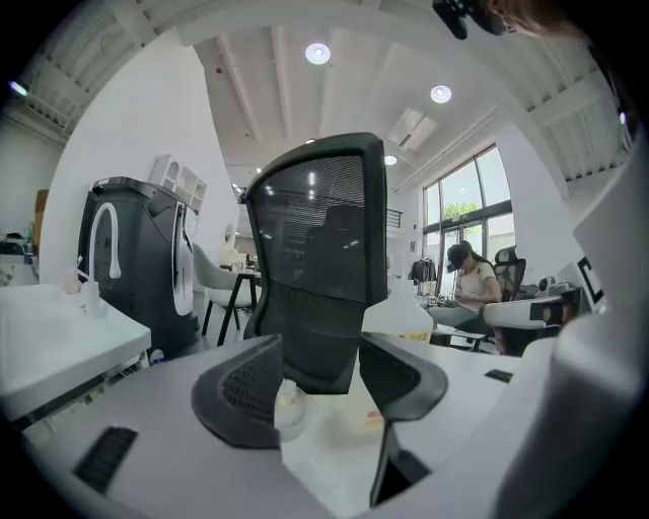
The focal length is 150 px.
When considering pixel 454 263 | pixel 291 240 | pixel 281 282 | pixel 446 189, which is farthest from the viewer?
pixel 446 189

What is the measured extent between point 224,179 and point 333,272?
3.69m

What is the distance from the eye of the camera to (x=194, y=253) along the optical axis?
779 millimetres

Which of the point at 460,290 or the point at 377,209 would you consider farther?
the point at 460,290

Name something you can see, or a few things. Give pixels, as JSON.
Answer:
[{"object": "bottle", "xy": [289, 409]}]

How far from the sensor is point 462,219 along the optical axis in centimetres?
320.3

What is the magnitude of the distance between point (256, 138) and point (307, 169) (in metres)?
7.00

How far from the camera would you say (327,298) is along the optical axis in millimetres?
358

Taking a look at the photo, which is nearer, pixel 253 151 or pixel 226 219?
pixel 226 219

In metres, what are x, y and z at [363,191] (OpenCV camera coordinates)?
(0.070, -0.114, 0.239)

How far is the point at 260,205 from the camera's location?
43.5cm

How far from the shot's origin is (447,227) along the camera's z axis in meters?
3.75

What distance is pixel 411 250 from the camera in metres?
5.17

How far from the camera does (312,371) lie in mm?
320

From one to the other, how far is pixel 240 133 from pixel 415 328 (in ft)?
24.05

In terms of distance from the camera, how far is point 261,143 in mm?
5123

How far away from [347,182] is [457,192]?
543.9 cm

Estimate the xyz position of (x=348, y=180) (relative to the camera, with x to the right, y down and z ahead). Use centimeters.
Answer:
(4.6, -13.6, 24.7)
